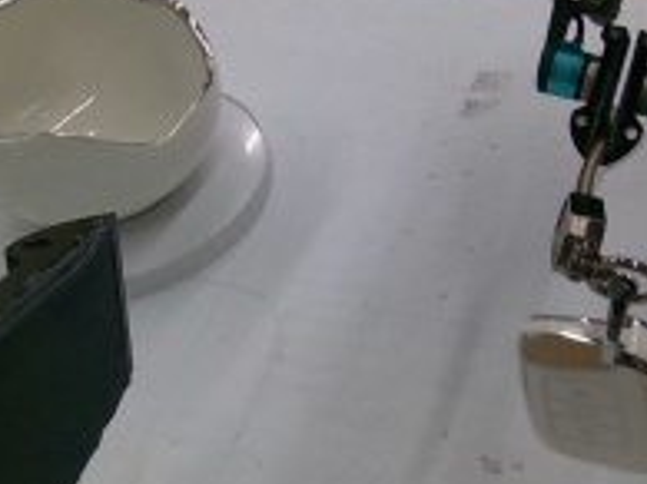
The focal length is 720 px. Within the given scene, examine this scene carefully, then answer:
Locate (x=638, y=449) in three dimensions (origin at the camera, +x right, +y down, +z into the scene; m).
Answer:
(0.083, 0.055, 0.188)

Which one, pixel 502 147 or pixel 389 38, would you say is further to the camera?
pixel 389 38

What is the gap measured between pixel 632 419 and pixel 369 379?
0.141m

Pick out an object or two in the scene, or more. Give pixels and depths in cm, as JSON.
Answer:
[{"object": "tag", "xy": [595, 392], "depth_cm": 17.9}]

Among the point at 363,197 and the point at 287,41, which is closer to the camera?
the point at 363,197

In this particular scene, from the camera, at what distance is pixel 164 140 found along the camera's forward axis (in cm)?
32.7

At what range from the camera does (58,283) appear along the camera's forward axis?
7.8 centimetres

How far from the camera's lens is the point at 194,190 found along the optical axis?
1.265 ft

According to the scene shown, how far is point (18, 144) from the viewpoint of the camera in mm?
302

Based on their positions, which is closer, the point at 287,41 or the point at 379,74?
the point at 379,74

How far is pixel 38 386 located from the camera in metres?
0.074

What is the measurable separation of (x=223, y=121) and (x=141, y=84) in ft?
0.174

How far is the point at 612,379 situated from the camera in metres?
0.174

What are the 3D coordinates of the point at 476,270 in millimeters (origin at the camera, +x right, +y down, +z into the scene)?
(73, 13, 343)

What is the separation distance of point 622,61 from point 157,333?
232 mm

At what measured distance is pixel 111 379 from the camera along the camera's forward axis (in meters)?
0.090

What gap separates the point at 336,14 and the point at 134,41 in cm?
18.4

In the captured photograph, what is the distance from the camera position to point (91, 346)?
8.5 cm
